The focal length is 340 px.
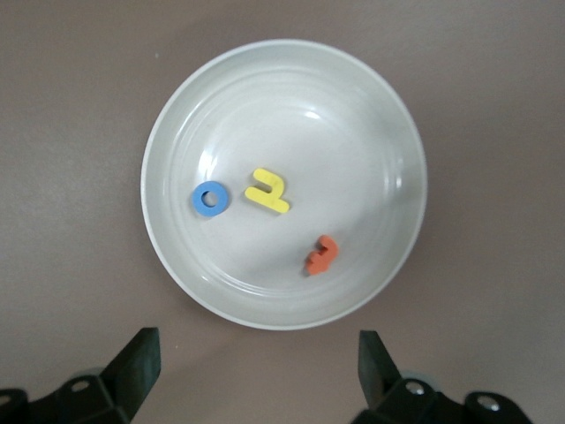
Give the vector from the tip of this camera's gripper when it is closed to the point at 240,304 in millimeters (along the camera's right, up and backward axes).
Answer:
(-21, -6, -85)

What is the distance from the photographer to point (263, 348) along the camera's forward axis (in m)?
0.274

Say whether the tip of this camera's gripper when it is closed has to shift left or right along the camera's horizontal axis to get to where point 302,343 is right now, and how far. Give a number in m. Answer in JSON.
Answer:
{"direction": "right", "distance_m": 0.025}

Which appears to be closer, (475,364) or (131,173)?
(131,173)

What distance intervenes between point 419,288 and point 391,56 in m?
0.188

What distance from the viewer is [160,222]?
227 mm

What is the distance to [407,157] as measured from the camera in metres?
0.251

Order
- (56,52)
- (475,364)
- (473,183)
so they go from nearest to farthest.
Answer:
1. (56,52)
2. (473,183)
3. (475,364)

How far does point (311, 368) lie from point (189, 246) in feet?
0.474

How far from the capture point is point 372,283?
26.0 centimetres

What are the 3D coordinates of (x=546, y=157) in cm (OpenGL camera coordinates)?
(22.5, 4.8, -29.2)

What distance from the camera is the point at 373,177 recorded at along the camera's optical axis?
263 millimetres

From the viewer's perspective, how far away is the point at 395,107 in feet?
0.786

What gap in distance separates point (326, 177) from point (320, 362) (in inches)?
6.04

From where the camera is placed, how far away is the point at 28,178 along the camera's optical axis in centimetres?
23.0

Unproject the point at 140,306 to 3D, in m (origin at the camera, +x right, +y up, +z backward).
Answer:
(-0.107, -0.070, -0.253)

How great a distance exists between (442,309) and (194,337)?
8.26 inches

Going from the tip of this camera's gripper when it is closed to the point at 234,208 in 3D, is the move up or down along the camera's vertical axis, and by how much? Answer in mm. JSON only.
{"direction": "up", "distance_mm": 64}

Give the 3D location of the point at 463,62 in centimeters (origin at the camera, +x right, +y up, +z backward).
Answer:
(14.2, 12.0, -26.9)

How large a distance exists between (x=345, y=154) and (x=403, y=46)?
0.094 m

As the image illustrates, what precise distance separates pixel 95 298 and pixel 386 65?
0.278m

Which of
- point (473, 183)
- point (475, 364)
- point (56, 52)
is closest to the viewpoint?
point (56, 52)

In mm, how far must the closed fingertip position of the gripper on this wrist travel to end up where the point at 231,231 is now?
105

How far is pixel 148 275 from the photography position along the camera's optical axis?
0.251 meters

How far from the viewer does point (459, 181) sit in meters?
0.282

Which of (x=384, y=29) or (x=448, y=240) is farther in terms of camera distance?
(x=448, y=240)

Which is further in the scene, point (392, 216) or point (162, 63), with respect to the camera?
point (392, 216)
